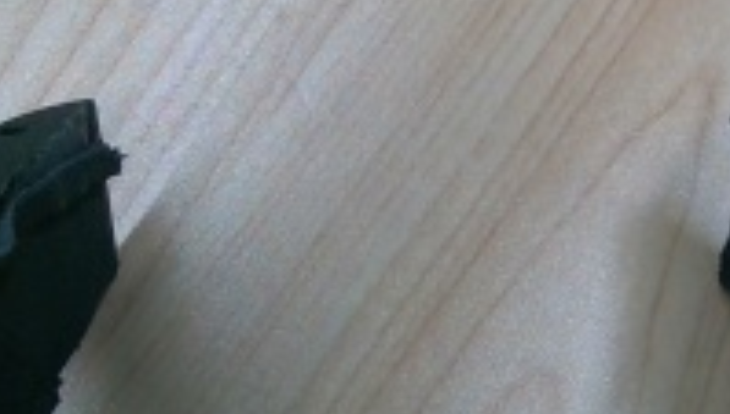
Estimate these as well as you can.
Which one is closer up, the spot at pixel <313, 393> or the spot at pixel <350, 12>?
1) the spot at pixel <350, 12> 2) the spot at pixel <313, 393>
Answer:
2) the spot at pixel <313, 393>
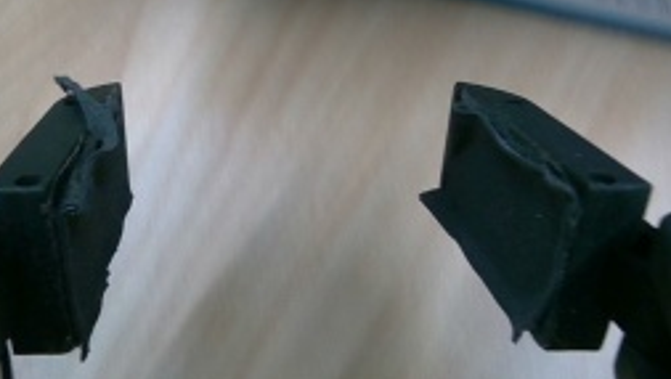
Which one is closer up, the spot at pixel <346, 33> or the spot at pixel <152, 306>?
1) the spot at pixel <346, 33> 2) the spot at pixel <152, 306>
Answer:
2) the spot at pixel <152, 306>
